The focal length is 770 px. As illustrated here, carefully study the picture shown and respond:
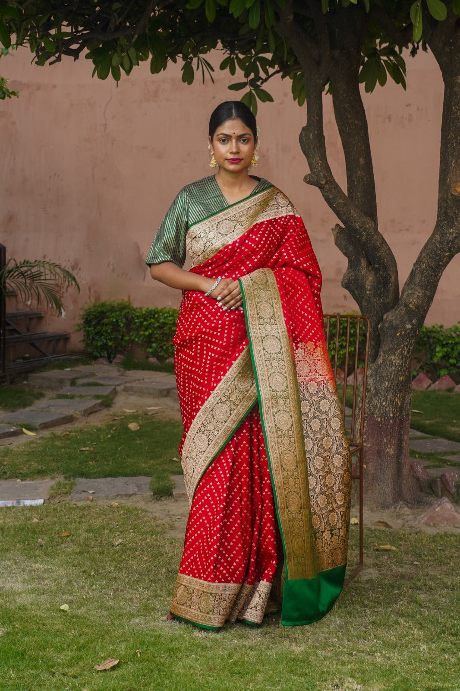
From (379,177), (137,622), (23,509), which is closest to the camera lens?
(137,622)

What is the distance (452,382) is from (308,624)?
5.44 metres

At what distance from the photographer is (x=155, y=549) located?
12.8 feet

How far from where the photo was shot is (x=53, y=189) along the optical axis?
375 inches

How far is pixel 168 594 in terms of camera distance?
11.1ft

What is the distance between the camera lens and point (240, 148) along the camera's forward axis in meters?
3.29

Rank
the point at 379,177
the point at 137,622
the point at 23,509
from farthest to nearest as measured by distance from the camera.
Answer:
the point at 379,177 → the point at 23,509 → the point at 137,622

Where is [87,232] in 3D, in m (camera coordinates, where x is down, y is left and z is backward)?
(-1.38, 1.74, -9.45)

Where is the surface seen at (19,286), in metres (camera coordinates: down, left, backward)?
(-0.63, 2.29, -8.38)

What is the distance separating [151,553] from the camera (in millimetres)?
3846

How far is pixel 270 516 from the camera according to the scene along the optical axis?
3.18m

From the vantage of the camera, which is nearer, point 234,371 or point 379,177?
point 234,371

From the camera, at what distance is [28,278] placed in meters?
8.18

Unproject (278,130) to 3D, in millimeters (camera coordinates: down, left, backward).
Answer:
(-2417, -542, -8703)

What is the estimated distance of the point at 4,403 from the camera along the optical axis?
23.7ft

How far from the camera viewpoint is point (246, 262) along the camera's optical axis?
327 cm

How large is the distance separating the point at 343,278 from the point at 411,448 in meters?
1.59

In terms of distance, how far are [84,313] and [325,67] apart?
5.74 m

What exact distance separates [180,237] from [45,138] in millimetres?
6764

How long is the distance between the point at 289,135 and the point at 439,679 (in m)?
6.96

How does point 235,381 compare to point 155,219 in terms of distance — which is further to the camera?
point 155,219

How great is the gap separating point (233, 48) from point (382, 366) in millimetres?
2222

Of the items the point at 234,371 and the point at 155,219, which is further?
the point at 155,219
